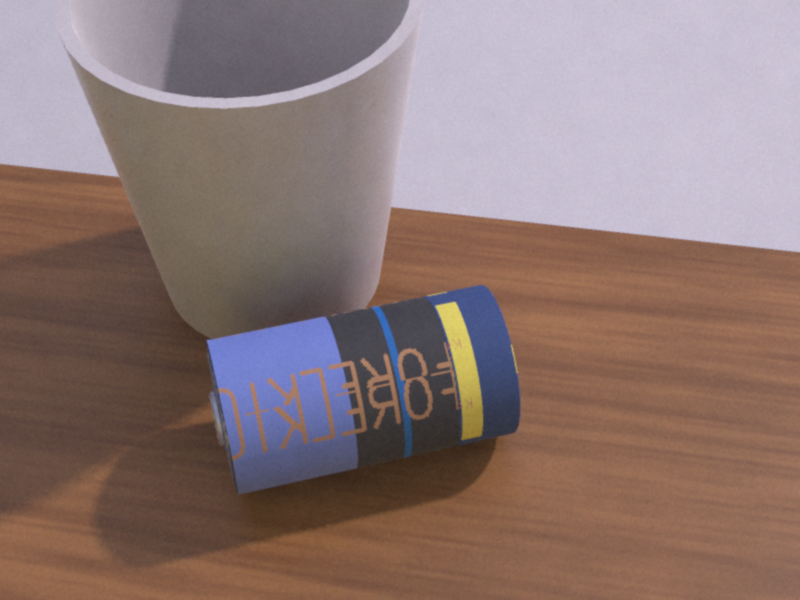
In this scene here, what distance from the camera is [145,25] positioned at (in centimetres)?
31.0

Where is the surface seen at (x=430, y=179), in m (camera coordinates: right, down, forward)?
(0.008, -0.032, 0.364)

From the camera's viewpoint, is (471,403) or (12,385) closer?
(471,403)

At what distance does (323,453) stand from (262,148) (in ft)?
0.207

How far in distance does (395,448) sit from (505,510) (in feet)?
0.092

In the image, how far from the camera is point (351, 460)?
0.927 ft

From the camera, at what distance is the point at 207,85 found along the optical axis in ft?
1.081

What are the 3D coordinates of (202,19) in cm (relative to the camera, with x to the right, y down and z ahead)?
(-4.6, -6.5, 31.9)

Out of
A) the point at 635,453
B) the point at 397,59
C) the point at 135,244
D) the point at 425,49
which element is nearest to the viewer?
the point at 397,59

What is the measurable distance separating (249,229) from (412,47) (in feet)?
0.165

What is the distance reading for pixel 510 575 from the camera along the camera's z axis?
0.279 m

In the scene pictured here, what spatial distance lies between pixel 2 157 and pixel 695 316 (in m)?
0.189

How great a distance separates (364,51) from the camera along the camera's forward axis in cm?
31.5

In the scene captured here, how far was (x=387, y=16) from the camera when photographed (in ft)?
0.989

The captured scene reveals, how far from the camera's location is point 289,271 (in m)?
0.299

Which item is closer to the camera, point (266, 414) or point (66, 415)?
point (266, 414)

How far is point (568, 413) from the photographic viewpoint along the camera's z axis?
0.308 m
